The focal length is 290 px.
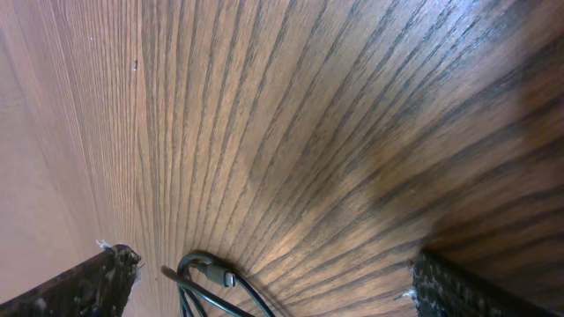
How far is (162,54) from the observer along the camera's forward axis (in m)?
0.137

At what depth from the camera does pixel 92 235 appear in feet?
1.488

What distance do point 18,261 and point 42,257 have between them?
0.181ft

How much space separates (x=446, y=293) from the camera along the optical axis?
7.8 cm

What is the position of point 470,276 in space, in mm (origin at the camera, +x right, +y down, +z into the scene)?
(49, 31, 73)

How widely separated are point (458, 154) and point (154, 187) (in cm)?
19.8

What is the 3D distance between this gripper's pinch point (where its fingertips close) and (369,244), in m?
0.037

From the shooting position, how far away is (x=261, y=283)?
17.3 centimetres

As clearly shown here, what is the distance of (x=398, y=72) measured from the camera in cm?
7.6

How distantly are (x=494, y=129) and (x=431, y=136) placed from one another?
0.046ft

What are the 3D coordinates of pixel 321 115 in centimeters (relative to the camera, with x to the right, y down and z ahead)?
(1.4, -1.4, 9.7)

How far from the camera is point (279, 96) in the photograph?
0.342ft

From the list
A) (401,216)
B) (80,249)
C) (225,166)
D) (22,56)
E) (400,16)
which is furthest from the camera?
(80,249)

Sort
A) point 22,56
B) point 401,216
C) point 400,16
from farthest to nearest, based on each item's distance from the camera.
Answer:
point 22,56
point 401,216
point 400,16

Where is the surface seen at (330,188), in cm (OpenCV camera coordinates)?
(1.9, 1.2, 10.8)

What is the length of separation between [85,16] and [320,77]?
0.161 m

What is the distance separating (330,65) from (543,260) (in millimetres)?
78

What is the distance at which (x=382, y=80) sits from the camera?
80 millimetres

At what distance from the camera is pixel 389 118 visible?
8.3 cm

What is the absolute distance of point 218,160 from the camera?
5.75 inches

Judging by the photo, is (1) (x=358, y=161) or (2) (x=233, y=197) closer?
(1) (x=358, y=161)

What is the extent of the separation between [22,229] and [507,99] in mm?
756

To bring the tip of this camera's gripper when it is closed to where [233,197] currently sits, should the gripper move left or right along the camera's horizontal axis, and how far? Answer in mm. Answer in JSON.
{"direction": "left", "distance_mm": 24}

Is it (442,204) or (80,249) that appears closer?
(442,204)

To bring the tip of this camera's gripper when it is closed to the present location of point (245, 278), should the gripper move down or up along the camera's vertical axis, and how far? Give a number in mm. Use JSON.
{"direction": "down", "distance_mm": 44}

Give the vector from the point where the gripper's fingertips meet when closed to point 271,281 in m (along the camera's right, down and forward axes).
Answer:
(-0.004, 0.037, 0.070)
